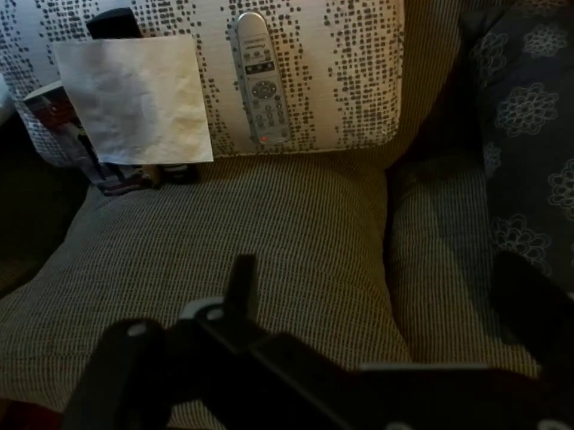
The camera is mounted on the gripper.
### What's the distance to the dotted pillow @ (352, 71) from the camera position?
Looks like 552 millimetres.

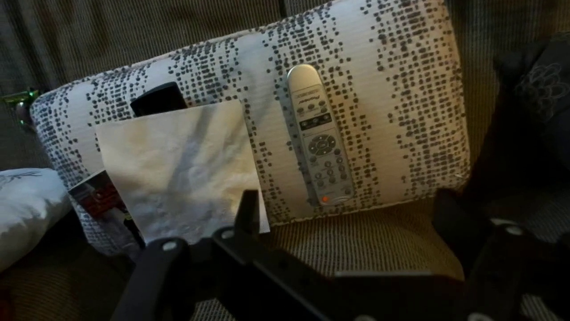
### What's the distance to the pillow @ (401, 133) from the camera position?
Looks like 376 millimetres.

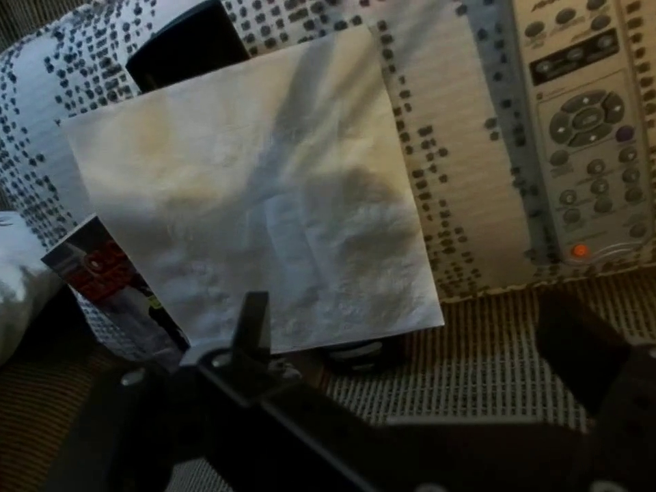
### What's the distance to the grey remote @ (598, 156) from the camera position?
Looks like 229 millimetres.

